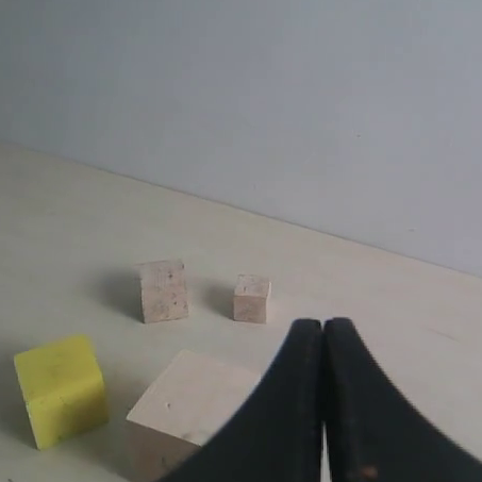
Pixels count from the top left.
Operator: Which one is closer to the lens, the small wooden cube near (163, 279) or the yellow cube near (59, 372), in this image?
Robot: The yellow cube.
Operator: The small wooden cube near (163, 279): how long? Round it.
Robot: Around 0.07 m.
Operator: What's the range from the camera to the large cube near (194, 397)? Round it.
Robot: Around 0.43 m.
